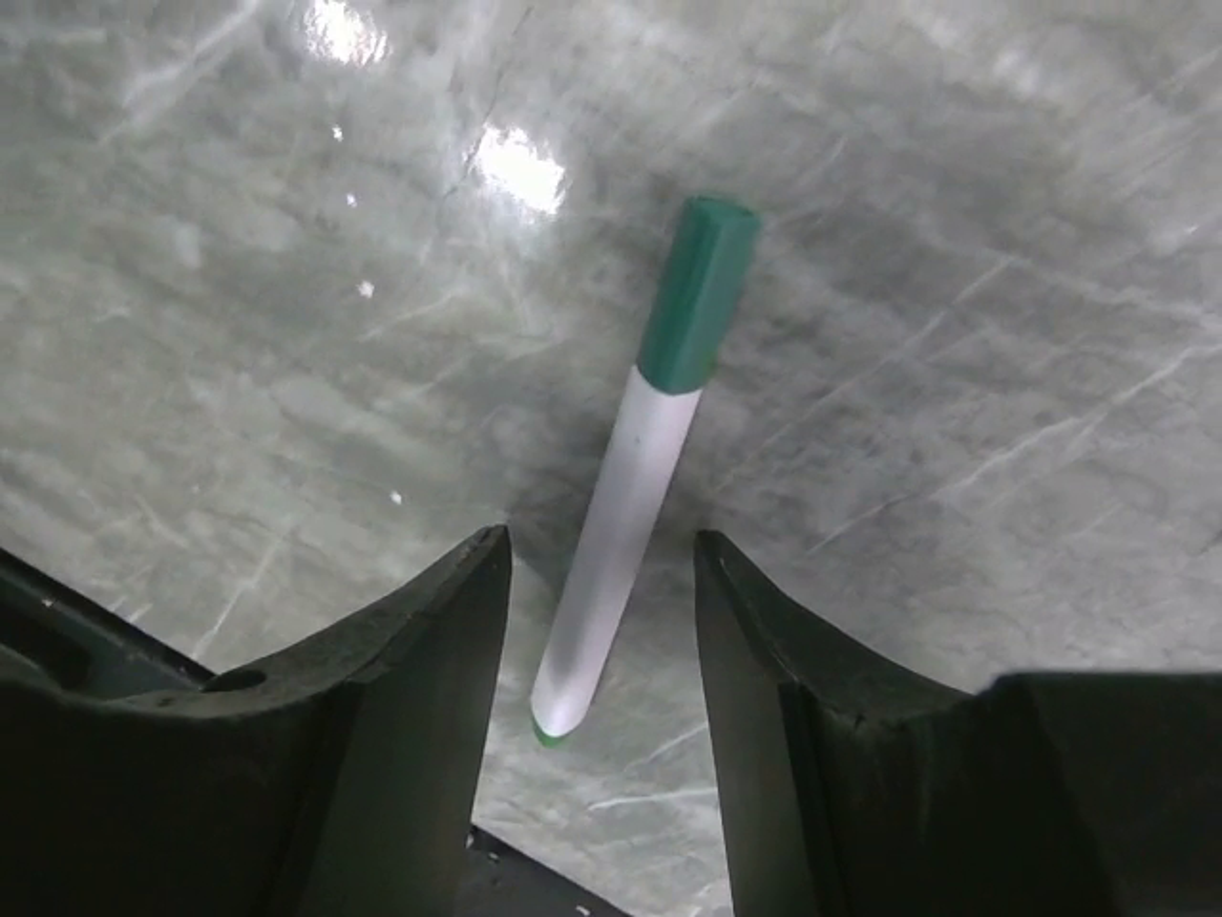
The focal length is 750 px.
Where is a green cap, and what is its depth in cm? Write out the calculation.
Location: (715, 239)
Endpoints: (667, 393), (727, 203)
Size in the image = √((727 − 667)² + (393 − 203)²) = 199 px
Physical size ≈ 3.2 cm
Distance from the camera = focal length × physical size ÷ size in the image = 750 × 3.2 ÷ 199 = 12.1 cm
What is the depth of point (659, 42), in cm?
11.1
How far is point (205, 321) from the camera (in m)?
0.144
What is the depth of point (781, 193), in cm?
11.8
